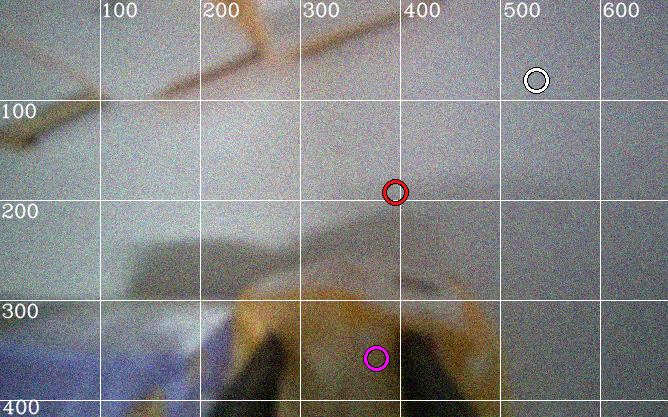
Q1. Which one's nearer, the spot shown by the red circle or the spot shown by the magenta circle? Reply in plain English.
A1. Weighing the spot shown by the red circle against the spot shown by the magenta circle for camera distance, the nearer is the spot shown by the magenta circle.

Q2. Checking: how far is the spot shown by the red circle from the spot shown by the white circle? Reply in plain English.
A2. The spot shown by the red circle and the spot shown by the white circle are 3.4 inches apart.

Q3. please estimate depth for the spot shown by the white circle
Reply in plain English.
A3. Measured from the camera, the spot shown by the white circle is 4.8 inches away.

